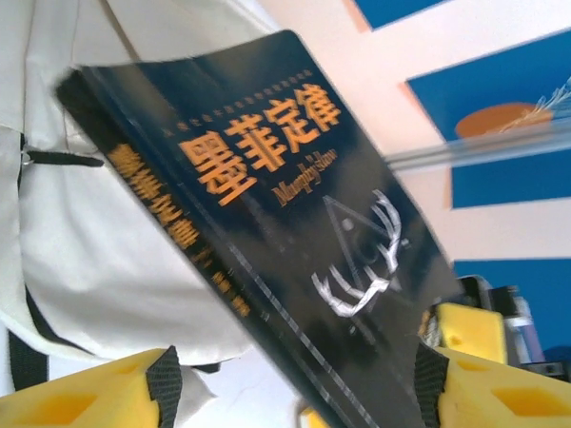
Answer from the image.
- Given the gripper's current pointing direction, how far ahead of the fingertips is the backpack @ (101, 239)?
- 7.5 inches.
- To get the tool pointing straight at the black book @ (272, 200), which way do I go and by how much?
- Left 0.4 inches, up 0.7 inches.
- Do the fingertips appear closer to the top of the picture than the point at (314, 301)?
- No.
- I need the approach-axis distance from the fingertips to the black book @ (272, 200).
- 2.6 inches.
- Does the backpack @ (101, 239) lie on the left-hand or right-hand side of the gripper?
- Left.
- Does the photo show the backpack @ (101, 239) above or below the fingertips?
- Above.
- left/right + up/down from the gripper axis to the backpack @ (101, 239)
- Left 6.1 inches, down 2.7 inches.
